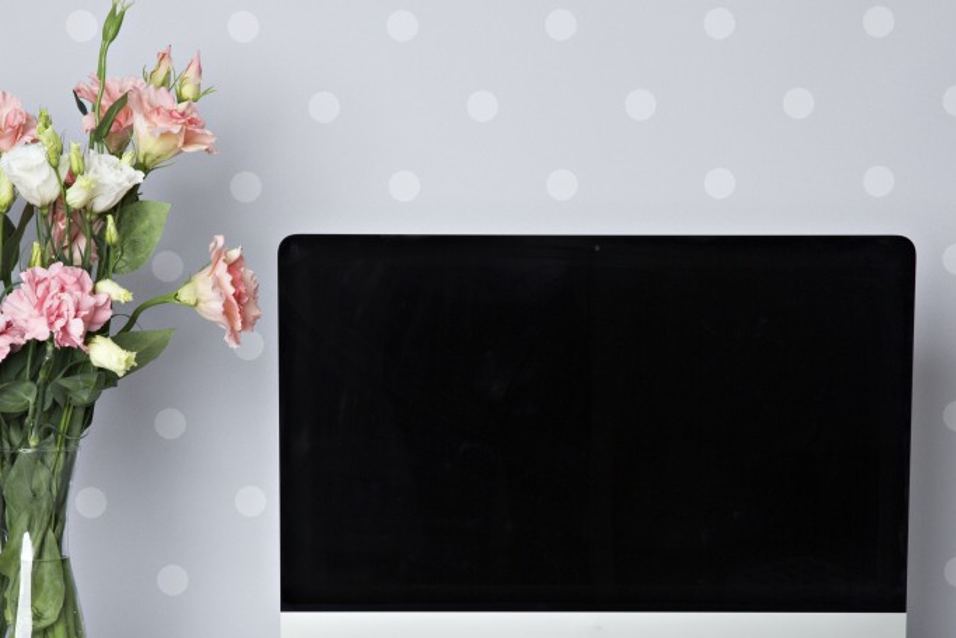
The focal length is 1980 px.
- Could you estimate how far the glass vase located at (27, 626) is from the camera? (in feet)
- about 5.2 ft
